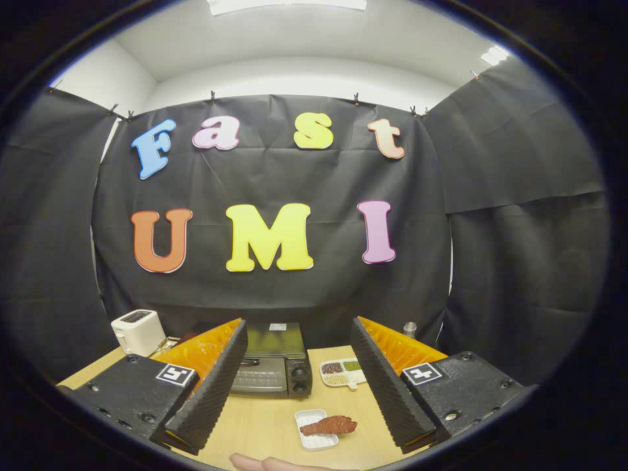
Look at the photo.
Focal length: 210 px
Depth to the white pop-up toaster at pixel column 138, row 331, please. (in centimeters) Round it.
about 44 centimeters
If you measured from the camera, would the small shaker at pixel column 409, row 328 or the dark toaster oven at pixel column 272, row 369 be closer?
the dark toaster oven
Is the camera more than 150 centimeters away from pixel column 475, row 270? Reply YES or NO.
NO
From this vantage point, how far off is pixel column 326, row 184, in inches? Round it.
about 35 inches
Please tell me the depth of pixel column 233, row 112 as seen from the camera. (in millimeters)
about 845 millimeters
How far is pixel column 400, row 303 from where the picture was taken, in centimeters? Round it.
about 87 centimeters
